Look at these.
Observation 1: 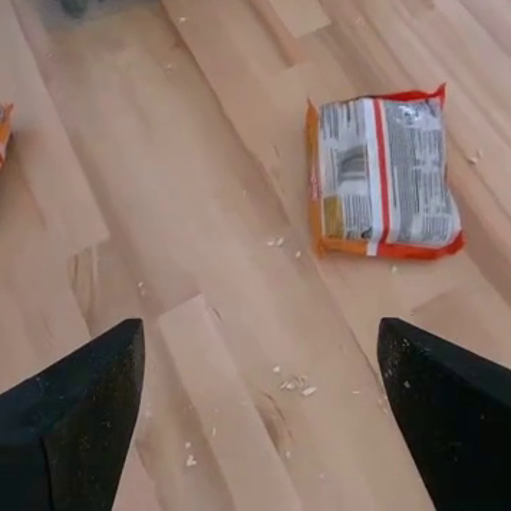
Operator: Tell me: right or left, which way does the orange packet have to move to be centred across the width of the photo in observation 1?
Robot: Left
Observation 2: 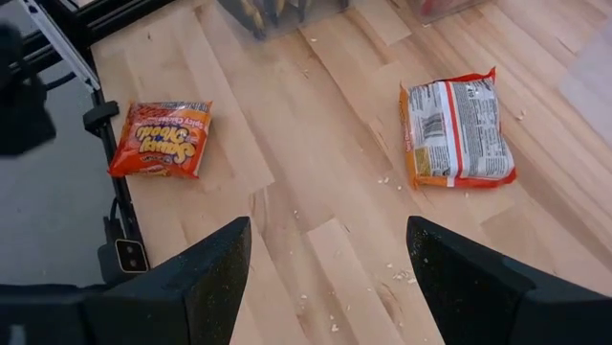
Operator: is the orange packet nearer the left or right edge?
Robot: Left
